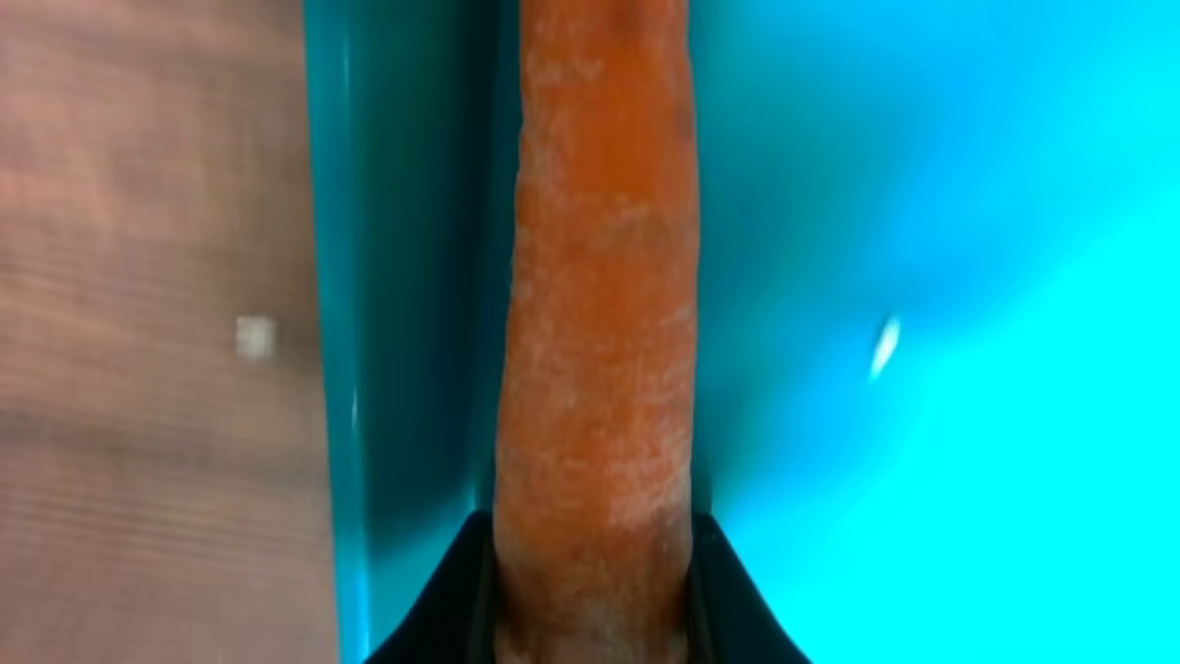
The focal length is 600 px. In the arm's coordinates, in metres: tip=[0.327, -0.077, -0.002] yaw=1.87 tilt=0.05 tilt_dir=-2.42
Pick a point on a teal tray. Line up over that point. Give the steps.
Teal tray: at (941, 137)
Where the gripper would land: (587, 521)
Error right in the picture ≈ 0.042 m
Error up in the picture ≈ 0.062 m
Picture right, in the arm's axes = (cos(yaw), sin(yaw)) = (cos(1.87), sin(1.87)) = (-0.295, 0.956)
Picture up, in the arm's axes = (-sin(yaw), cos(yaw)) = (-0.956, -0.295)
Move = error right · picture right + error up · picture up = 0.042 · (-0.295, 0.956) + 0.062 · (-0.956, -0.295) = (-0.072, 0.022) m
Target = tip + move = (0.327, -0.077) + (-0.072, 0.022) = (0.255, -0.055) m
Length of the move = √((-0.072)² + 0.022²) = 0.075 m
Lined up before moving (within 0.02 m)? 0.075 ≥ 0.02, so no
